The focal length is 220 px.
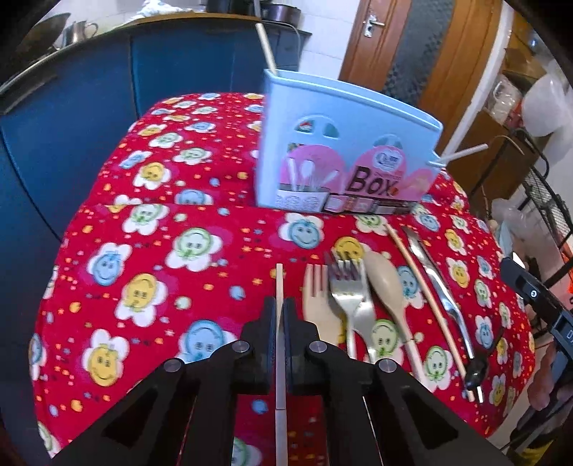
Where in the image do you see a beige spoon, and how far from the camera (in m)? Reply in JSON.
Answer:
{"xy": [385, 283], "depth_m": 0.153}

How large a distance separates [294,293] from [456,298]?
16.5 cm

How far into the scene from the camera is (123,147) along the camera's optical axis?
0.691 feet

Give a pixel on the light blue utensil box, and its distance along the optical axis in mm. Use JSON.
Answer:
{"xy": [343, 157], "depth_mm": 155}

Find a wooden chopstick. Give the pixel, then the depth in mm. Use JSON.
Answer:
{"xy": [428, 292], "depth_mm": 157}

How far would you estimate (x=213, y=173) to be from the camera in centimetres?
21.5

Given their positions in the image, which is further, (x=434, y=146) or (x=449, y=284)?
(x=449, y=284)

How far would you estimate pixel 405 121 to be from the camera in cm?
12.9

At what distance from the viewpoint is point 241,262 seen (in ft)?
0.507

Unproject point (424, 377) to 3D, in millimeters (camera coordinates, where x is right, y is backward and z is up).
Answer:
(102, -113, -94)

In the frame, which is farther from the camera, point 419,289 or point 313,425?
point 419,289

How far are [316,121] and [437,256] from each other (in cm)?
17.8

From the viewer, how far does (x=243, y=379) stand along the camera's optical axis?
6.7 cm

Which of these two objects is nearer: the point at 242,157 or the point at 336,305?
the point at 336,305

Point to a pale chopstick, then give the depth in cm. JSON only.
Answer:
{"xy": [279, 283], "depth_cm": 14.5}

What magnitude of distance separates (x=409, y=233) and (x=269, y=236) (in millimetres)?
141

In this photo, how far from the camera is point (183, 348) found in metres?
0.115

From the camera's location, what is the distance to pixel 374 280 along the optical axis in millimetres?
155

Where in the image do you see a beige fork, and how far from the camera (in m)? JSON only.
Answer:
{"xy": [315, 297], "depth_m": 0.147}

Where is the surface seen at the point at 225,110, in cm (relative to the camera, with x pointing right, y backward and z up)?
(-9.2, -30.3, 21.8)

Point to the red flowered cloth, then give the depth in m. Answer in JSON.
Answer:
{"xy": [150, 251], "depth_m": 0.147}

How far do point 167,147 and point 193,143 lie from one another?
3.4 centimetres

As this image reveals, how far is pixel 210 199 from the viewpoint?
0.203 metres
